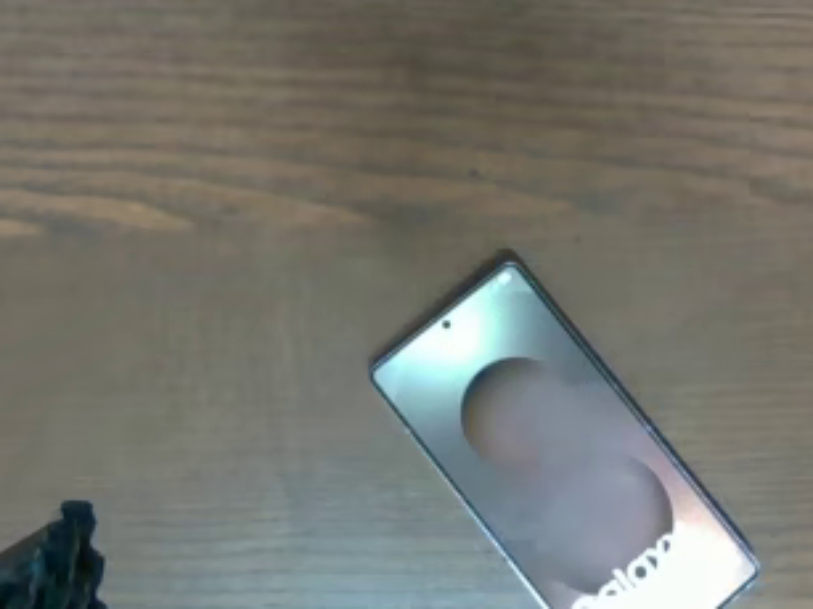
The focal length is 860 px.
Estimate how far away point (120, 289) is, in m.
0.355
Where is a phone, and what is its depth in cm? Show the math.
Location: (621, 544)
Opposite edges: (488, 533), (641, 410)
Size in pixels = √((641 - 488)² + (533 - 410)²) = 196 px
Real size ≈ 7.9 cm
Depth = focal length · real size / size in pixels = 860 · 7.9 / 196 = 34.7 cm
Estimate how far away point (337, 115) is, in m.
0.375
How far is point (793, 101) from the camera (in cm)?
39.1
